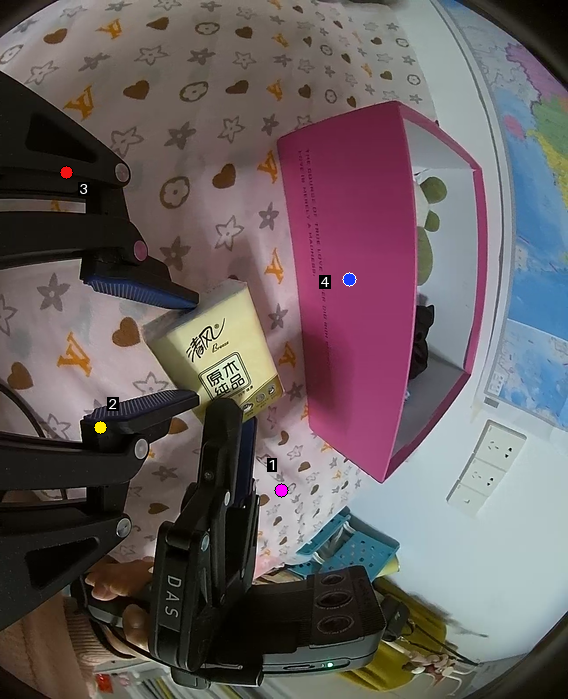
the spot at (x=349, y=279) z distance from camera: 0.168 m
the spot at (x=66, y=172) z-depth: 0.042 m
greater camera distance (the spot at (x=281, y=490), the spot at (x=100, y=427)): the spot at (x=281, y=490)
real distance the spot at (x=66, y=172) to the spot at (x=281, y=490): 0.339 m
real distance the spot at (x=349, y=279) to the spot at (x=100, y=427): 0.162 m
